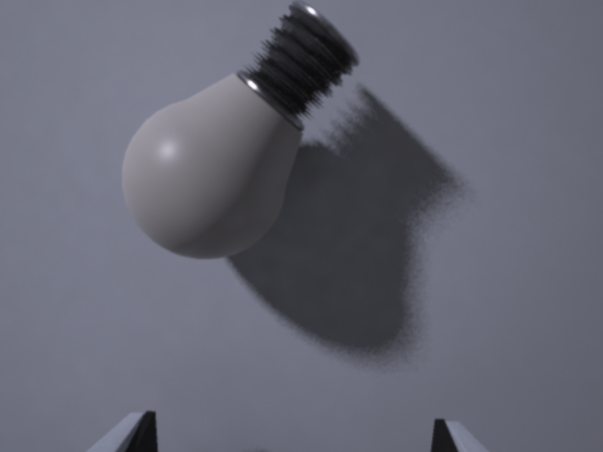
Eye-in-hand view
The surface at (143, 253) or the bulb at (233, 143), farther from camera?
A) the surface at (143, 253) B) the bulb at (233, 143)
A
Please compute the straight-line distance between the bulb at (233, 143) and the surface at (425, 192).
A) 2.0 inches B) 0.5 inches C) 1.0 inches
A
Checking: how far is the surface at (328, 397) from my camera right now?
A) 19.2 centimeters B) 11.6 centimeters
B
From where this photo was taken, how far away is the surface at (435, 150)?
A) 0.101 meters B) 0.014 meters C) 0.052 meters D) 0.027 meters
A
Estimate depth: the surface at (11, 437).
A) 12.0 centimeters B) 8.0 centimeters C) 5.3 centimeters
A
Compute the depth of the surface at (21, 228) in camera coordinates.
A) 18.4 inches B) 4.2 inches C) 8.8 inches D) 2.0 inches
B
